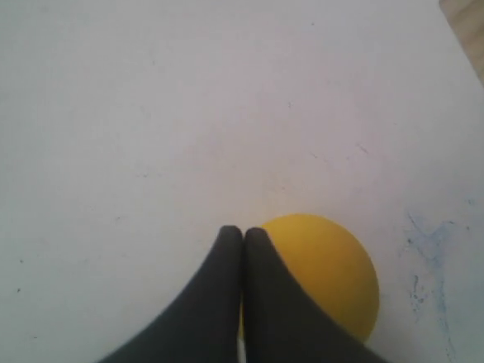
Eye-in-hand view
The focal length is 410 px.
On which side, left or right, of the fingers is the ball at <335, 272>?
Right.
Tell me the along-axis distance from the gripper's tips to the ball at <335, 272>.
0.022 meters.
